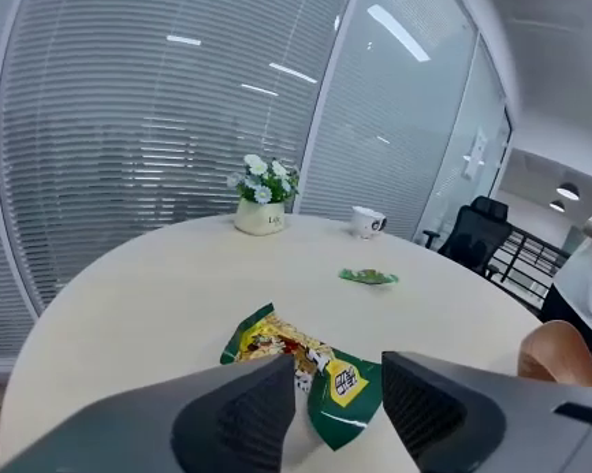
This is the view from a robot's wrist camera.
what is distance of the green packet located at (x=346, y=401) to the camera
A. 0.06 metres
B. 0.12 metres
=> B. 0.12 metres
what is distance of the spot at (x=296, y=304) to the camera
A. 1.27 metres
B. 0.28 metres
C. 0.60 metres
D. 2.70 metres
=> B. 0.28 metres
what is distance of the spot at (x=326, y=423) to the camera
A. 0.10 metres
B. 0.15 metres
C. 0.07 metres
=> A. 0.10 metres
